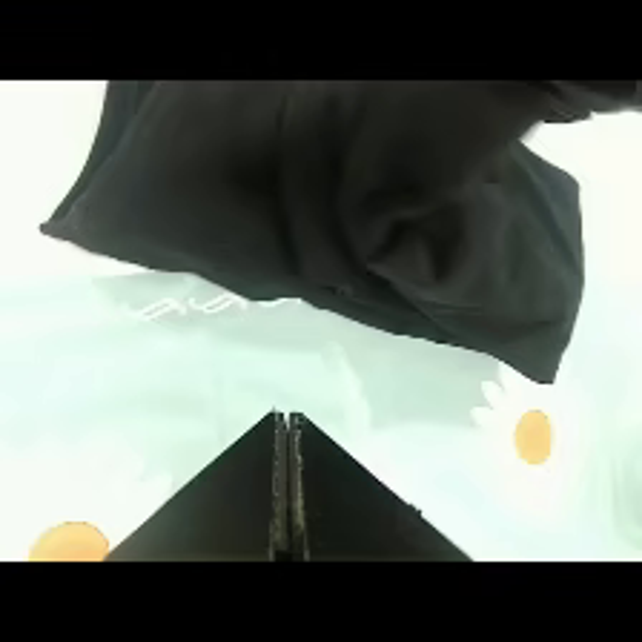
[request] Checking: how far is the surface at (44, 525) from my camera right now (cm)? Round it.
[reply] 31 cm
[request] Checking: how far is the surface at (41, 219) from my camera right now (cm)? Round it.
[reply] 32 cm
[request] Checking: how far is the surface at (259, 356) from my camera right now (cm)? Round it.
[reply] 37 cm
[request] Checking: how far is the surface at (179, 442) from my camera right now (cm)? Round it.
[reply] 34 cm
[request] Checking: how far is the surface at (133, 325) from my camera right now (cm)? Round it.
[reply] 34 cm
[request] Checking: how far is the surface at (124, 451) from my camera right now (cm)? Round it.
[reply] 33 cm
